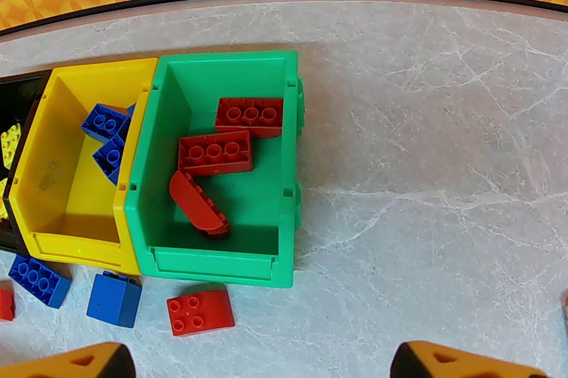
Query: In a Ken Burns effect going from the red lego at (204,311) to the blue brick at (113,303), does the view drift left or right?
Result: left
Query: To carry something from the red lego at (204,311) over to the blue brick at (113,303), which direction in the camera image does the arm travel, left or right?
Result: left
